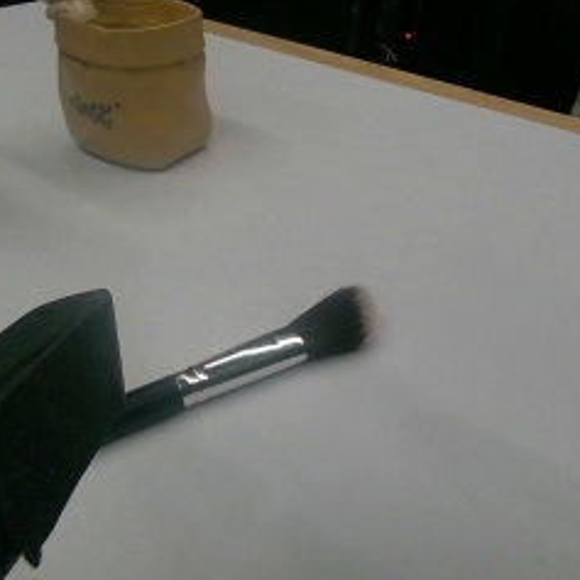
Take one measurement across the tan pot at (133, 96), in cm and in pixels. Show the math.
True size ≈ 7.7 cm
Edge pixels: (59, 86), (200, 76)
Size in pixels = sqrt((200 - 59)^2 + (86 - 76)^2) = 141 px
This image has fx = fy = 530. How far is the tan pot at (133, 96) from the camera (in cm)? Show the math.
Distance from the camera = focal length * true size / size in pixels = 530 * 7.7 / 141 = 28.9 cm
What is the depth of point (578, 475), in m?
0.169
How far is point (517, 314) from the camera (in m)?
0.228
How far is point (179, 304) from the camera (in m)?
0.218
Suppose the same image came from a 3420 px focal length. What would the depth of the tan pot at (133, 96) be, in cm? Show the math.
Distance from the camera = focal length * true size / size in pixels = 3420 * 7.7 / 141 = 186.8 cm
